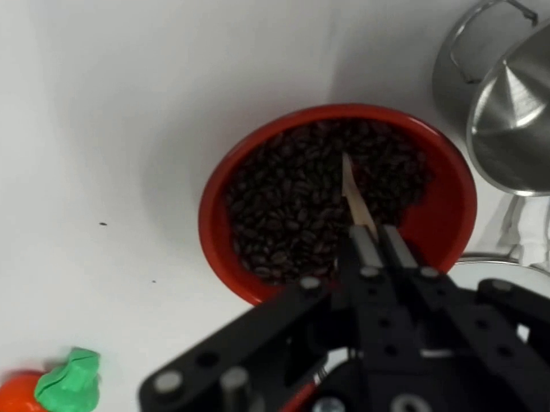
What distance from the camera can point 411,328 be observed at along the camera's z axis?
95 millimetres

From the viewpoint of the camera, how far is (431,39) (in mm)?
232

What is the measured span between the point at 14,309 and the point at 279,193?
0.273 metres

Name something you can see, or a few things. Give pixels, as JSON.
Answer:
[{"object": "red-orange bowl", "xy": [210, 240]}, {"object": "wooden spoon", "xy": [354, 195]}]

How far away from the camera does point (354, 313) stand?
0.346ft

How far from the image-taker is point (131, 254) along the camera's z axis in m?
0.338

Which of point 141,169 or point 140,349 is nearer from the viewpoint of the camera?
point 141,169

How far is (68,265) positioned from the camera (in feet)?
1.137

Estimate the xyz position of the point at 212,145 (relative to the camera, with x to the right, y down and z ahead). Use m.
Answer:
(-0.041, -0.040, 0.277)

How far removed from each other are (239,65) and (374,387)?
20.7 cm

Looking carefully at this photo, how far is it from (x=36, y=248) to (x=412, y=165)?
11.28 inches

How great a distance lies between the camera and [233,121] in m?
0.267

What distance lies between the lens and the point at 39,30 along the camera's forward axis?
0.238 m

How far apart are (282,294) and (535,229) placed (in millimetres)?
259

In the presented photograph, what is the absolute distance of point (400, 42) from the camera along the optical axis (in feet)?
0.767

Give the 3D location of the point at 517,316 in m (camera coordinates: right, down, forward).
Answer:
(0.065, 0.030, 0.111)

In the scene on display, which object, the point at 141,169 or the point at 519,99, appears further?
the point at 141,169

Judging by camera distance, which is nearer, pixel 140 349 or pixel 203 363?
pixel 203 363
